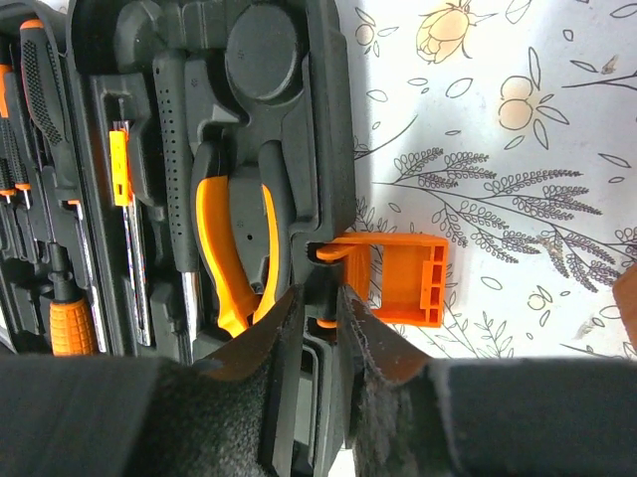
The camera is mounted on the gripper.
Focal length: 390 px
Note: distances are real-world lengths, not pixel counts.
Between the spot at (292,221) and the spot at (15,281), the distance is 0.29 m.
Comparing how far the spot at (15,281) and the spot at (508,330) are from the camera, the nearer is the spot at (508,330).
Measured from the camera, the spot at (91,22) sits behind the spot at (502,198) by 0.05 m.
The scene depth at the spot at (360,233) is 0.16 m.
